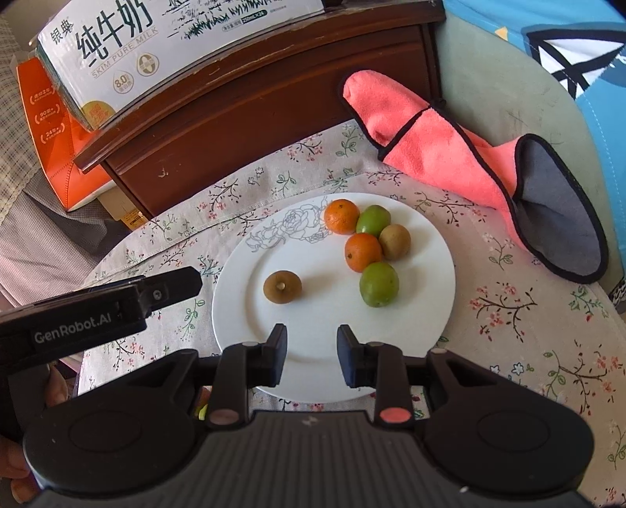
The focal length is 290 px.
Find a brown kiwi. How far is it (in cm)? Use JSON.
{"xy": [395, 242], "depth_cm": 22.0}
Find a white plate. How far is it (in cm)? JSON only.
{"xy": [242, 324], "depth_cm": 23.5}
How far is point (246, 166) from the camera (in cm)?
33.6
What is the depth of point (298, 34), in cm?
23.0
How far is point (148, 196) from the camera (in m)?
0.36
